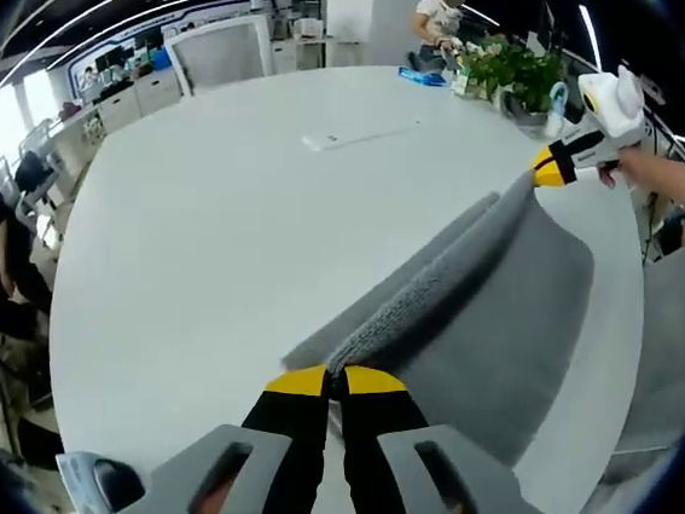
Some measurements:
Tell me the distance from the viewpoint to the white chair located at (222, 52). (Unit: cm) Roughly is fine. 68 centimetres
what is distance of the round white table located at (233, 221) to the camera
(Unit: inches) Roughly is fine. 10 inches
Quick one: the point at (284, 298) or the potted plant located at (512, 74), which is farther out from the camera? the potted plant located at (512, 74)
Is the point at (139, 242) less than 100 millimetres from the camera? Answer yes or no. no
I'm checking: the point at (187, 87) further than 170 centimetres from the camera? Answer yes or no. no
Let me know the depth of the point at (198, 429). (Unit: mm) 130 millimetres
